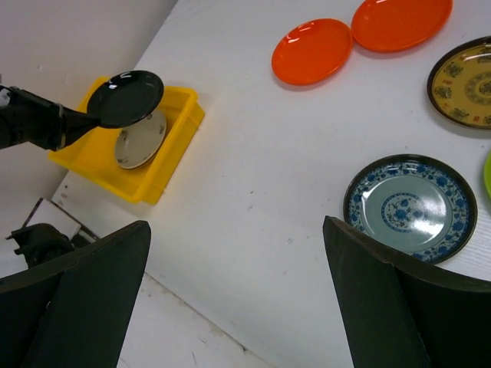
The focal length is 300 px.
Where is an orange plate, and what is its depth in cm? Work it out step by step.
Position in the image: (314, 50)
Edges: (276, 75), (348, 27)
Apparent span = sqrt((348 - 276)^2 + (75 - 27)^2) = 87 px
Actual span: about 14.8 cm
Depth = focal length * actual span / apparent span = 300 * 14.8 / 87 = 51.0 cm
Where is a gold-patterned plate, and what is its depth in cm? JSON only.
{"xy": [459, 80], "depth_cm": 41.9}
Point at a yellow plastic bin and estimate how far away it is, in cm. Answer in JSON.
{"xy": [89, 157], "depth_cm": 74.9}
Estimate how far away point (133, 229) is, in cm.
12.9
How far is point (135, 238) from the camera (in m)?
0.130
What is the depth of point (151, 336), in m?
0.484
